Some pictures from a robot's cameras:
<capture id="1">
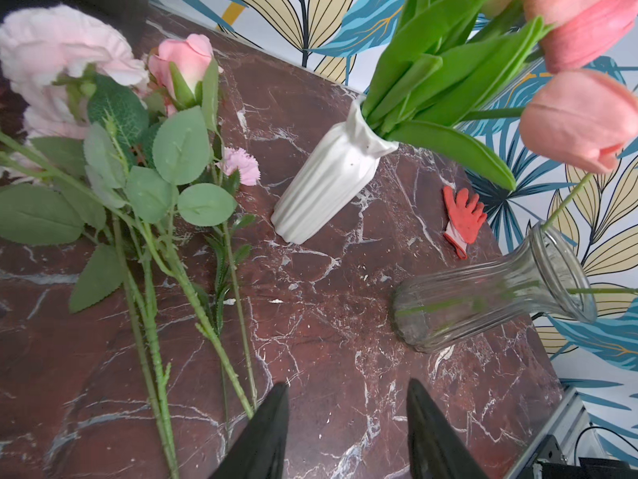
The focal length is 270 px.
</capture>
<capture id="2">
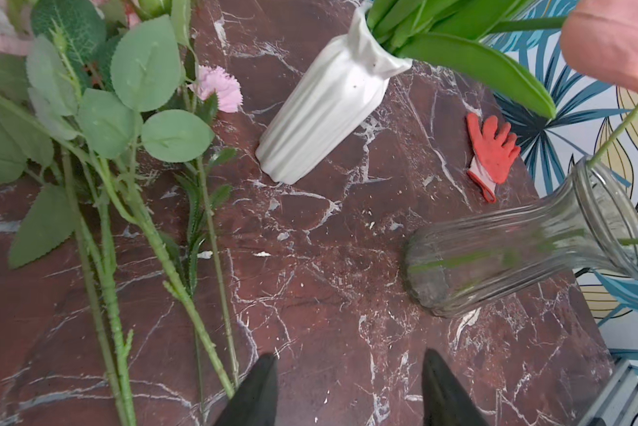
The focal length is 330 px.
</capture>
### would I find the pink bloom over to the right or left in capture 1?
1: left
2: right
2

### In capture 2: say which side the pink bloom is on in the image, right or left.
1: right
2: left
1

